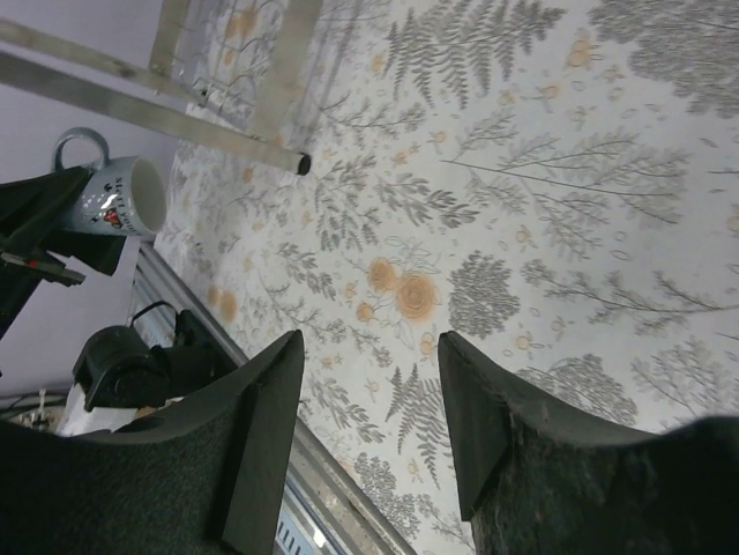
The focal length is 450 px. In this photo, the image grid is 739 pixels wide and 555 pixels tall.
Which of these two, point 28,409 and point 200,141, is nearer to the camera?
point 200,141

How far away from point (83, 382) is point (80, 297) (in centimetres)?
32.4

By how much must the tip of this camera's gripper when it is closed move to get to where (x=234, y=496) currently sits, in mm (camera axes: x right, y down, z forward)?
(-23, 18, -73)

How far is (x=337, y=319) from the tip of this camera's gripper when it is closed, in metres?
0.28

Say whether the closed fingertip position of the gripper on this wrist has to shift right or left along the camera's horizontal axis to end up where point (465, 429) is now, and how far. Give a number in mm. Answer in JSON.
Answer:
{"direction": "right", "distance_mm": 23}

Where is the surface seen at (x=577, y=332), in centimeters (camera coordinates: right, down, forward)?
(12.8, 3.1, 28.2)

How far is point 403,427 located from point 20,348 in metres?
0.68

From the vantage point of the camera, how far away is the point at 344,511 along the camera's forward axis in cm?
41.5

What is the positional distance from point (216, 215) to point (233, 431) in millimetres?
557

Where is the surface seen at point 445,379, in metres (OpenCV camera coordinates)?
(0.022, 0.030, 0.139)

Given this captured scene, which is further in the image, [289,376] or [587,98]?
[587,98]

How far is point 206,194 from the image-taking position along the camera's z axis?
0.61 meters

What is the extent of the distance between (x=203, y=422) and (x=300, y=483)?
0.43 m

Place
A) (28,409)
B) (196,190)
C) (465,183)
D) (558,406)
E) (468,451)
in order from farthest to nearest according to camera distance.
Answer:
(28,409), (196,190), (465,183), (468,451), (558,406)

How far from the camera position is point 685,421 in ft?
0.80

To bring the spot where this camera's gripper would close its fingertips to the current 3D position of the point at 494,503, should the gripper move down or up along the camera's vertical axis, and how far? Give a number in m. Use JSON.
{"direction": "down", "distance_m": 0.022}

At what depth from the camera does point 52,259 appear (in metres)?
0.38

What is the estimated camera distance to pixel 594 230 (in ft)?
0.91

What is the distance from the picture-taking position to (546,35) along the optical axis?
301 millimetres

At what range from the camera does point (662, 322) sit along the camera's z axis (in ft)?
0.82

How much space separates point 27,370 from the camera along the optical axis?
0.73 metres

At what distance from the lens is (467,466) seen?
0.11 meters

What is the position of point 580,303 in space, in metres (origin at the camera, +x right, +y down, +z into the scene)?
(0.129, 0.013, 0.282)

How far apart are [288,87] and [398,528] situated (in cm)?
39.5

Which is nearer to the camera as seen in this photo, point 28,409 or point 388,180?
point 388,180

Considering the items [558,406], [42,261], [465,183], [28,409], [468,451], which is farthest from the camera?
[28,409]

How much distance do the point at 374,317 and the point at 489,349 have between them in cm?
11.2
